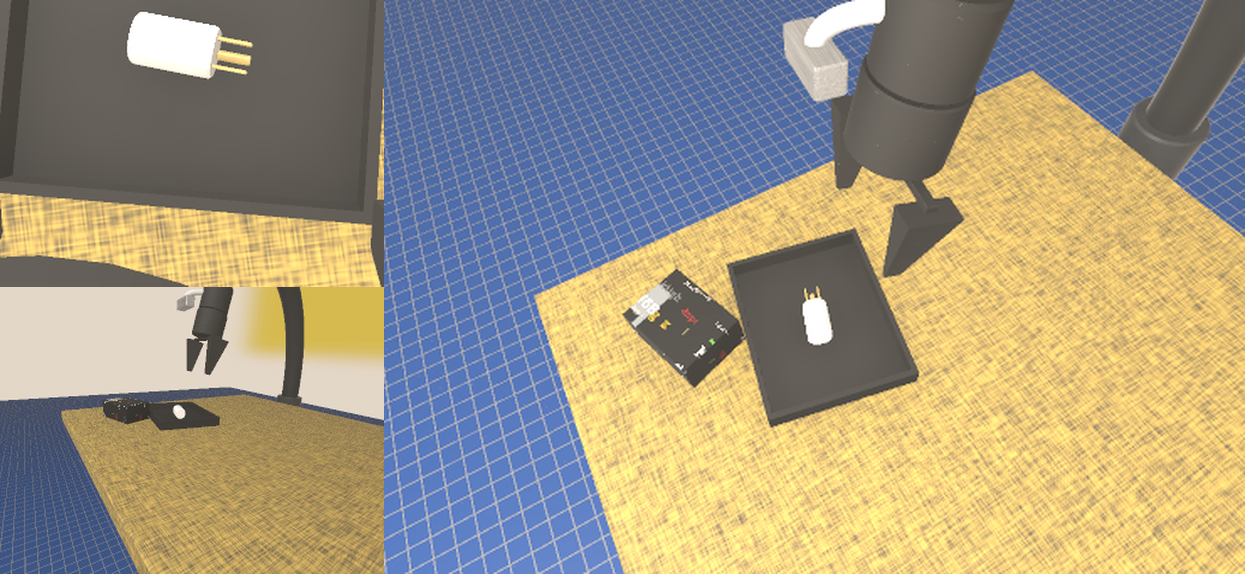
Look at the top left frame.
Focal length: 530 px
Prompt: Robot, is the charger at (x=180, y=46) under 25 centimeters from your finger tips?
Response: Yes.

